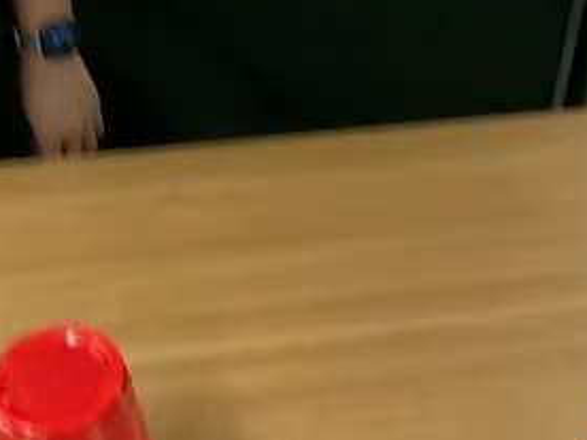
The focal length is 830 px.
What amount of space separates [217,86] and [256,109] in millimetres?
54

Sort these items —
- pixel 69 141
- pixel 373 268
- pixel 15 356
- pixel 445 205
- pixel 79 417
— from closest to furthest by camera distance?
pixel 79 417
pixel 15 356
pixel 373 268
pixel 445 205
pixel 69 141

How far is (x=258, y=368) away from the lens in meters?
0.52

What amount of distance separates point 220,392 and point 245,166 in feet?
0.78

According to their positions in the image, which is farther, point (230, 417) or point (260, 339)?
point (260, 339)

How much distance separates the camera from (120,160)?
0.69 metres

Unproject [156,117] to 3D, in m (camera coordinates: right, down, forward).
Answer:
(-0.146, -0.109, 0.864)

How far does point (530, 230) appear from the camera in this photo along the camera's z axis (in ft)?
2.08

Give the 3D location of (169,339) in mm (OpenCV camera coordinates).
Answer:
(-81, 76, 535)

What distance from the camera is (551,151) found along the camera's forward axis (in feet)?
2.36

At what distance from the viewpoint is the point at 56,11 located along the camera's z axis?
685mm

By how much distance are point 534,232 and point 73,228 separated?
342 millimetres

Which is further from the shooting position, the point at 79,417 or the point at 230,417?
the point at 230,417

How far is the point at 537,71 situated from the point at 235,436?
0.65 meters

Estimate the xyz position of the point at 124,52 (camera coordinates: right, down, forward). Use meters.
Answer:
(-0.171, -0.170, 0.814)

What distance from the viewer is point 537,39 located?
94.6 centimetres

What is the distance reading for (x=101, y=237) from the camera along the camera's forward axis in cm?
61.1

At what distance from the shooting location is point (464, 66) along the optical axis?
941mm

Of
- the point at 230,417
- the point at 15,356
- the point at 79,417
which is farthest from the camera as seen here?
the point at 230,417

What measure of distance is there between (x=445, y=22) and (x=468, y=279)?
1.319ft

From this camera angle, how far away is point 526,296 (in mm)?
581

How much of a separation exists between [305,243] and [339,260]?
0.03 m

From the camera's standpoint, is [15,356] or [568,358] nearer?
[15,356]
